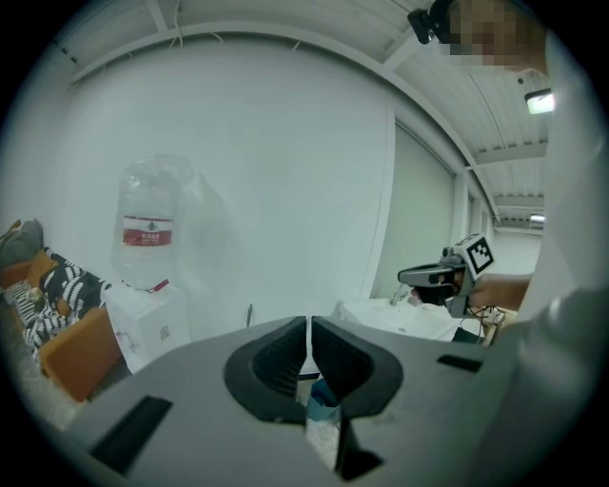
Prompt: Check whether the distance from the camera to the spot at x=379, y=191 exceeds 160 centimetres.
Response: no

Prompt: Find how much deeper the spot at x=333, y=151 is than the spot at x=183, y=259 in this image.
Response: 14.9 centimetres

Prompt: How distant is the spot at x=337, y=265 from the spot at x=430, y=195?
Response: 128.2 centimetres

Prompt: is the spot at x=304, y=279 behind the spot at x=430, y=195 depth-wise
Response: no

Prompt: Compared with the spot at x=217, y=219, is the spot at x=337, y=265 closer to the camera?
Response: no

